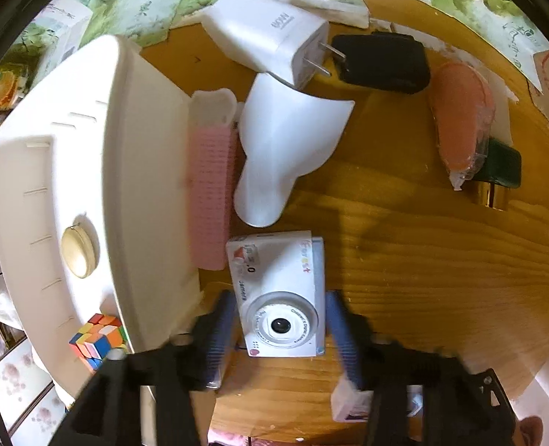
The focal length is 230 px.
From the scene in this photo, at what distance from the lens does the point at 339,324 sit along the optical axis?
9.5 cm

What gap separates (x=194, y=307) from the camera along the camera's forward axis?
14.8 centimetres

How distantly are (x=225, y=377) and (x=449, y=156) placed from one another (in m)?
0.270

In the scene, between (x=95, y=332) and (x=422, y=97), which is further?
(x=95, y=332)

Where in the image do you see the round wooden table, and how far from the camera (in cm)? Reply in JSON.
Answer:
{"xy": [427, 268], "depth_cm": 14.6}

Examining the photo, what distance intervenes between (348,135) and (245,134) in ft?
0.214

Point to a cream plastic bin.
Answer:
(73, 175)

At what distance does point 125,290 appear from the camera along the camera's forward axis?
0.237ft

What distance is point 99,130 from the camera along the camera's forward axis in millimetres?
148

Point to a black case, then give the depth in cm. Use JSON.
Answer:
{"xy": [383, 66], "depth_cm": 10.0}

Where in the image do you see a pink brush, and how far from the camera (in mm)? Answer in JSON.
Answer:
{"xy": [209, 197], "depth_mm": 129}

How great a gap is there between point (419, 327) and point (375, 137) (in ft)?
0.529

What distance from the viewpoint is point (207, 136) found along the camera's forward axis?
0.119 m

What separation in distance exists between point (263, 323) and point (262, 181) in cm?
9.1

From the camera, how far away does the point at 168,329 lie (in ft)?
0.345

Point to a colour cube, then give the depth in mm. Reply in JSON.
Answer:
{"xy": [96, 339], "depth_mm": 138}

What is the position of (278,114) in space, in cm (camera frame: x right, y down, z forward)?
(0.2, -5.9, 11.5)

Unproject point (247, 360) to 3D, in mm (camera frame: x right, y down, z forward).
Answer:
(-25, 123, 179)

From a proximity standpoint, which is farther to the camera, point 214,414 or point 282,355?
point 214,414

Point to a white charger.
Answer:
(275,33)

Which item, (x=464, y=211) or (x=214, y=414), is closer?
(x=464, y=211)

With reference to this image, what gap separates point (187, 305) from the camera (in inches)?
5.30

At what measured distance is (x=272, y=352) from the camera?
5.79 inches
